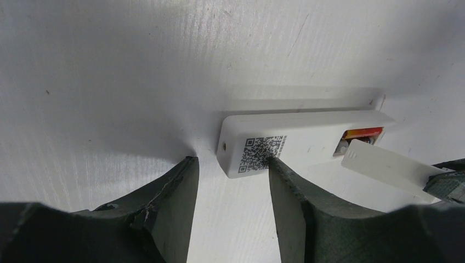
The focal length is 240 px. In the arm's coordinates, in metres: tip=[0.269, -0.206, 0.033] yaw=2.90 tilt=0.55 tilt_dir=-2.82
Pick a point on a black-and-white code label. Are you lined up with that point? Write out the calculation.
Black-and-white code label: pixel (264, 147)
Where the gripper would land: (233, 163)
Offset right in the picture ~ 0.014 m
Offset up in the picture ~ 0.014 m
Picture right, in the arm's axes = (cos(yaw), sin(yaw)) = (cos(2.90), sin(2.90)) = (-0.971, 0.239)
Picture up, in the arm's axes = (-sin(yaw), cos(yaw)) = (-0.239, -0.971)
Move = offset right * picture right + offset up * picture up = 0.014 * (-0.971, 0.239) + 0.014 * (-0.239, -0.971) = (-0.017, -0.010) m
New position = tip + move = (0.269, -0.206) + (-0.017, -0.010) = (0.252, -0.216) m
Length of the move = sqrt((-0.017)**2 + (-0.010)**2) = 0.01972 m
Lined up (within 0.02 m)? 0.01972 < 0.02, so yes
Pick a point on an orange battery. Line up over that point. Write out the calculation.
Orange battery: pixel (370, 131)
Where the gripper would land: (233, 163)
Offset right in the picture ~ 0.111 m
Offset up in the picture ~ -0.002 m
Picture right, in the arm's axes = (cos(yaw), sin(yaw)) = (cos(2.90), sin(2.90)) = (-0.971, 0.239)
Picture up, in the arm's axes = (-sin(yaw), cos(yaw)) = (-0.239, -0.971)
Move = offset right * picture right + offset up * picture up = 0.111 * (-0.971, 0.239) + (-0.002) * (-0.239, -0.971) = (-0.107, 0.028) m
New position = tip + move = (0.269, -0.206) + (-0.107, 0.028) = (0.162, -0.178) m
Length of the move = sqrt((-0.107)**2 + 0.028**2) = 0.111 m
Lined up before the move (within 0.02 m)? 0.111 >= 0.02, so no
